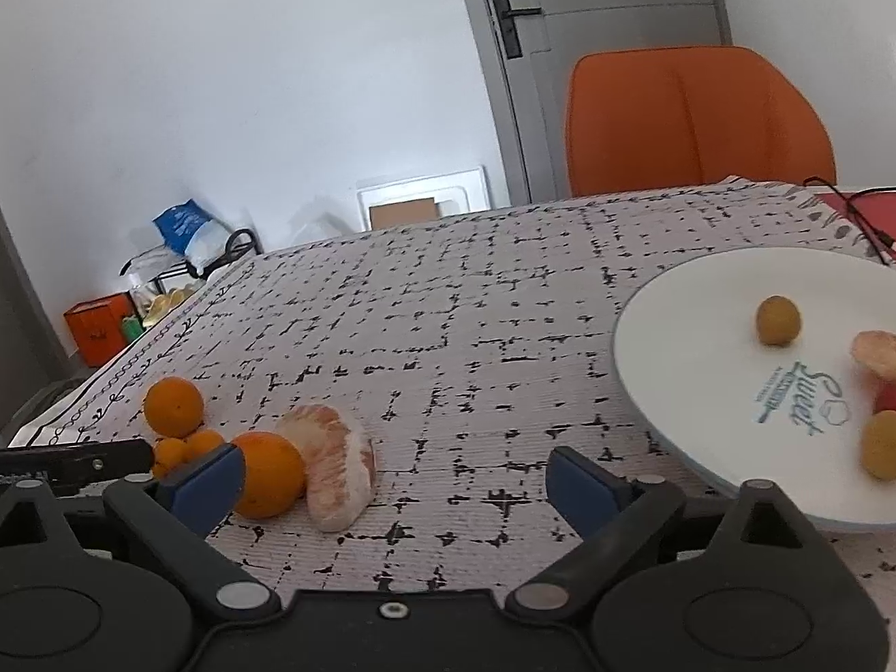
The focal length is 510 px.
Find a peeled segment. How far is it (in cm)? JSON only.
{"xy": [332, 442], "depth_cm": 23.6}
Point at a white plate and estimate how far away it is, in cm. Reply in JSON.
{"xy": [691, 362], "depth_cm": 22.0}
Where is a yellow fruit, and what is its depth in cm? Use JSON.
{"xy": [275, 463], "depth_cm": 21.5}
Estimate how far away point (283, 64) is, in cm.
163.4
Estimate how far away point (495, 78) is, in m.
1.51
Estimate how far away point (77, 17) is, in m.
1.61
